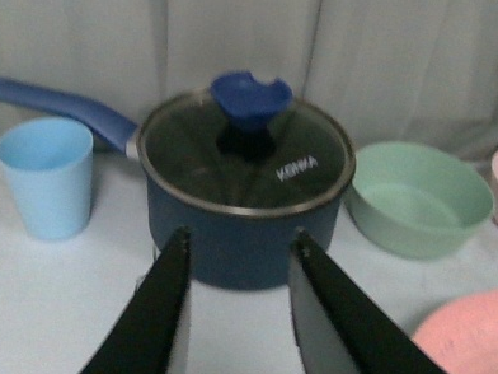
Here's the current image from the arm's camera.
Question: Hey, how wide's the blue cup at x=45, y=154?
a) 2.6 inches b) 1.6 inches c) 4.0 inches d) 1.0 inches
Answer: a) 2.6 inches

Question: what depth is the blue cup at x=45, y=154 at
a) 17.4 inches b) 9.2 inches
Answer: a) 17.4 inches

Question: The blue cup at x=45, y=154, length end to end?
a) 4.0 inches b) 8.2 inches
Answer: a) 4.0 inches

